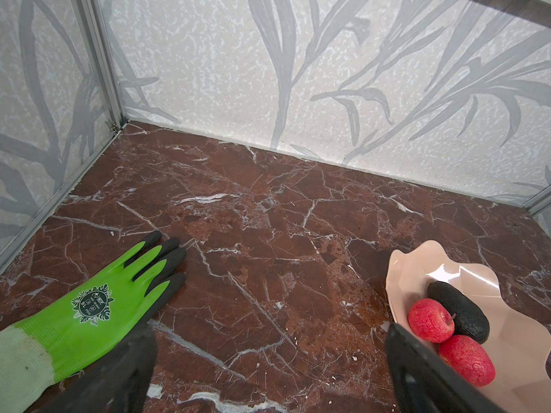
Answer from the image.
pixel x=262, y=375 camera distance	11.5 in
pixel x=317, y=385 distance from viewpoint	11.8 in
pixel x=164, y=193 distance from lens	17.0 in
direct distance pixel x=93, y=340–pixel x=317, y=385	10.8 in
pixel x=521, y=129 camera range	22.9 in
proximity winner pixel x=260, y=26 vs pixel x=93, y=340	pixel x=93, y=340
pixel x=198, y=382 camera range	10.7 in
